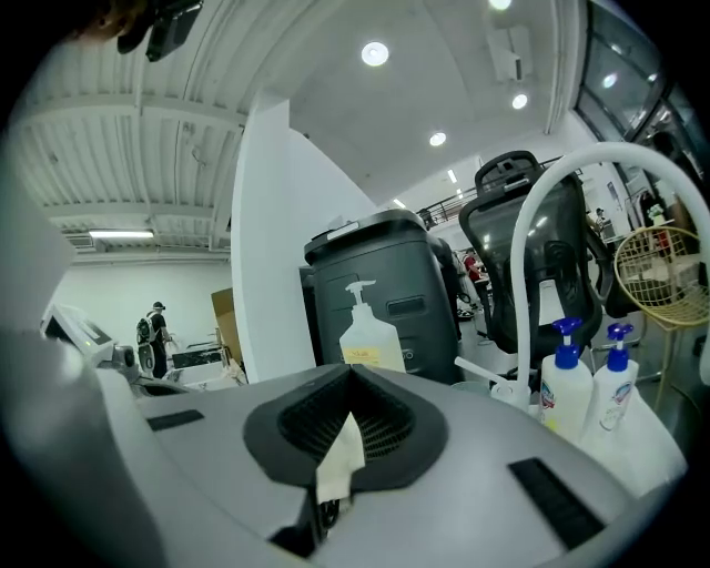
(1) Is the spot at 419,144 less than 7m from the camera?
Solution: Yes.
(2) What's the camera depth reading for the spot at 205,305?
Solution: Roughly 2.95m.
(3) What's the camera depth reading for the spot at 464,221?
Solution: Roughly 0.60m.
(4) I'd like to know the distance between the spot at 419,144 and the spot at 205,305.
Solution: Roughly 6.80m.
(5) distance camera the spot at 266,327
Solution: Roughly 0.54m.
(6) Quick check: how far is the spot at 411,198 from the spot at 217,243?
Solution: Roughly 6.14m.
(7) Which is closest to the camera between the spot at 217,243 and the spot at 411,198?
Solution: The spot at 217,243.
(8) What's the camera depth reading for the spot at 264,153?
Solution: Roughly 0.65m.
